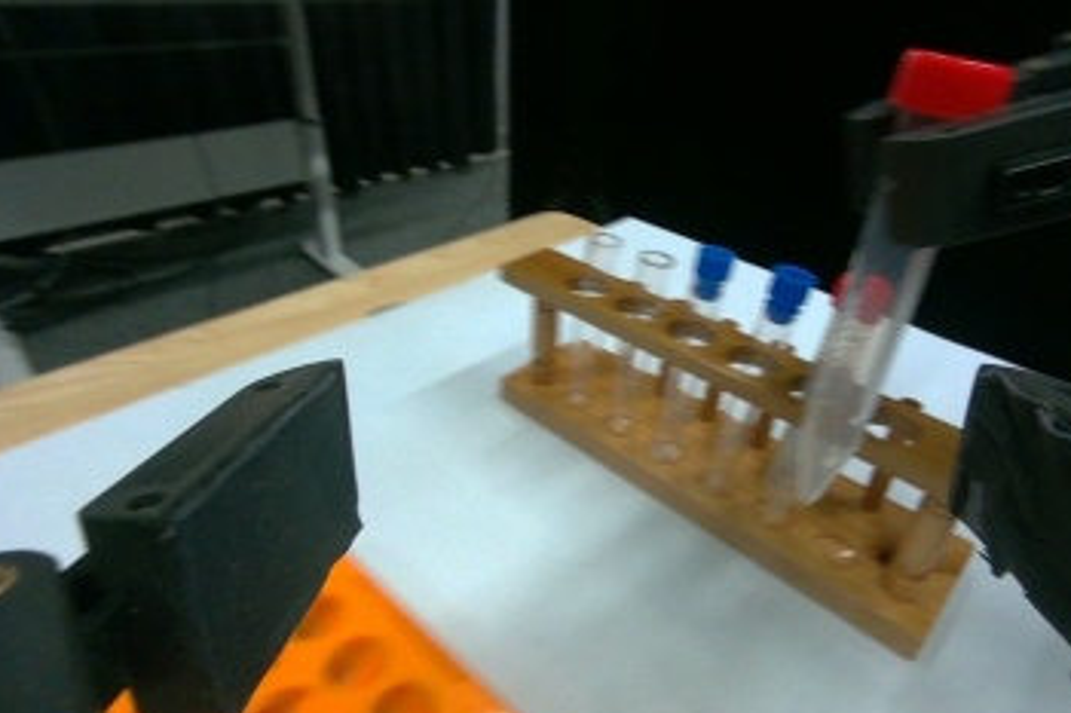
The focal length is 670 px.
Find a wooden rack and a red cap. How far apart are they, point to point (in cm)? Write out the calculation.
Wooden rack: pixel (876, 555), depth ≈ 28.7 cm
Red cap: pixel (950, 87), depth ≈ 13.5 cm
Gap across the image ≈ 14.8 cm
Depth gap = 28.7 - 13.5 = 15.2 cm
Distance = √(gap across the image² + depth gap²) = √(14.8² + 15.2²) = 21.2 cm
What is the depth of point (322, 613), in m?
0.209
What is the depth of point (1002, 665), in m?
0.263
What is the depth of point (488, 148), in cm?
261.3
